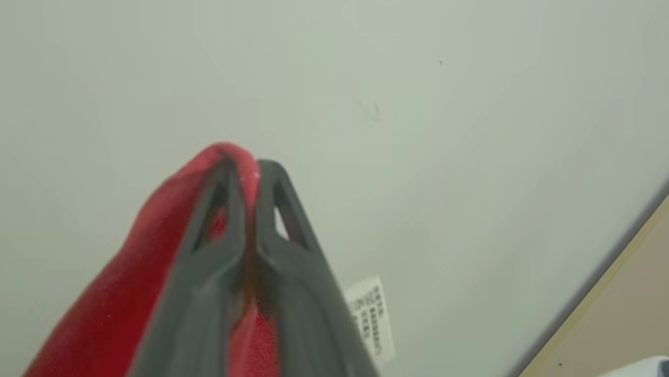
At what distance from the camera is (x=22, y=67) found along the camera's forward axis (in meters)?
0.353

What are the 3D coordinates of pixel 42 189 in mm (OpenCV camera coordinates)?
(-260, 2, 408)

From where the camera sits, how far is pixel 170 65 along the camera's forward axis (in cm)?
43.2

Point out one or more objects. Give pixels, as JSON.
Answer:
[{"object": "small care label", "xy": [372, 317]}]

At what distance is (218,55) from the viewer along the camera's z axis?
45.5cm

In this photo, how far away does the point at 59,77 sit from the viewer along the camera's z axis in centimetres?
37.6

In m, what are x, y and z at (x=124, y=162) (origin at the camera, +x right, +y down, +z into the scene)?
(-0.198, -0.024, 0.448)

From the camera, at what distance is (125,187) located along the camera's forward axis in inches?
18.14

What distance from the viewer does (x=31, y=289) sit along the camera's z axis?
0.444m

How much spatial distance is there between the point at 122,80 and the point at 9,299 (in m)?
0.240

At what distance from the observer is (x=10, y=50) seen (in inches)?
13.48

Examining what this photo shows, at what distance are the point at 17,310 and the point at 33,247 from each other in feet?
0.239

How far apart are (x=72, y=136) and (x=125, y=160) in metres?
0.056

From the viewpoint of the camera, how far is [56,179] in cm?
41.3
